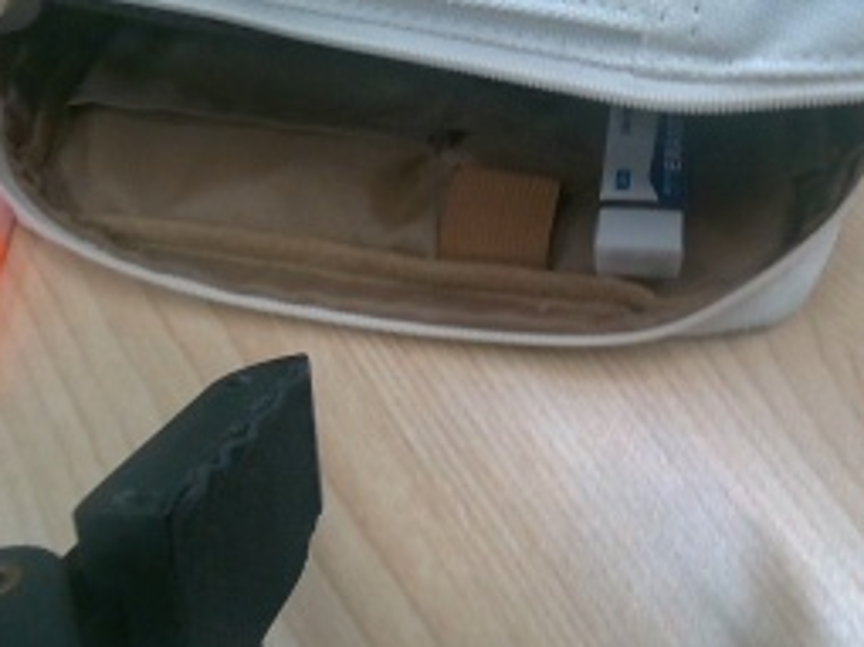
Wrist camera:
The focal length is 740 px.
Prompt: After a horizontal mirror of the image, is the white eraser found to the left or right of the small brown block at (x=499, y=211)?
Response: Left

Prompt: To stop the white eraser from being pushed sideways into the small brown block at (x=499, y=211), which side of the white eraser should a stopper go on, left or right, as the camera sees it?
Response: Left

